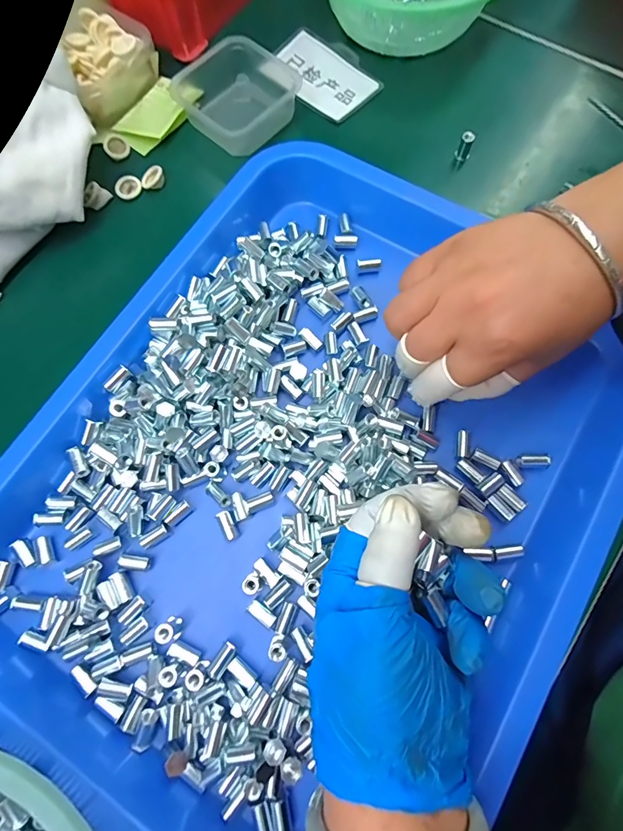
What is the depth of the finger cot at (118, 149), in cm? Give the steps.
Opposite edges: (102, 147), (130, 147)
Actual span ≈ 2.2 cm
Span in pixels = 130 - 102 = 28 px
Focal length ≈ 410 px
Distance = focal length · actual span / span in pixels = 410 · 2.2 / 28 = 32.2 cm
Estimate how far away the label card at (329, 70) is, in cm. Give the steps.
Opposite edges: (280, 48), (360, 106)
Actual span ≈ 8.4 cm
Span in pixels = √((360 - 280)² + (106 - 48)²) = 99 px
Distance = focal length · actual span / span in pixels = 410 · 8.4 / 99 = 34.8 cm
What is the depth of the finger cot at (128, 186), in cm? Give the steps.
Opposite edges: (114, 188), (142, 188)
Actual span ≈ 2.2 cm
Span in pixels = 142 - 114 = 28 px
Distance = focal length · actual span / span in pixels = 410 · 2.2 / 28 = 32.2 cm
